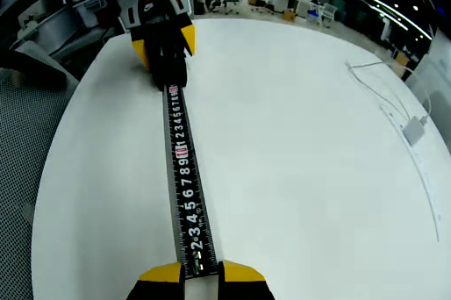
the tape measure grasp width: 26 millimeters
the tape measure depth: 128 millimeters
